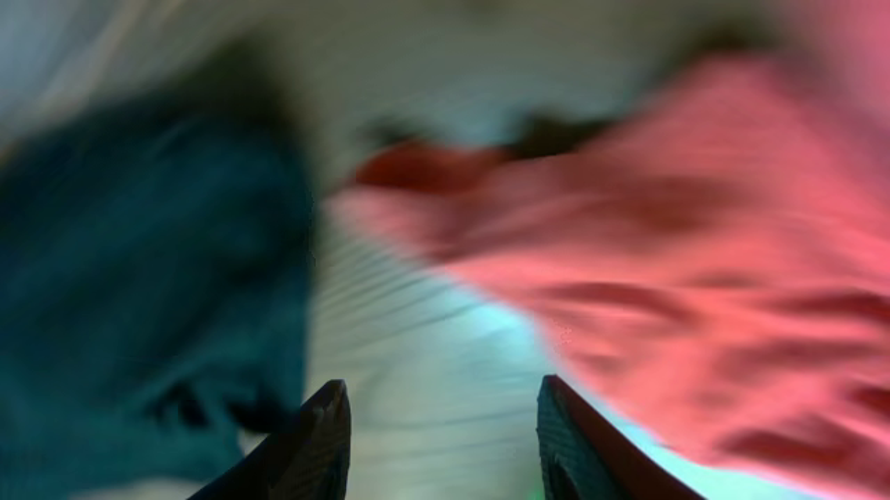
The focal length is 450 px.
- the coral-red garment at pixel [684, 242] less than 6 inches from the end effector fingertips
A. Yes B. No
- A
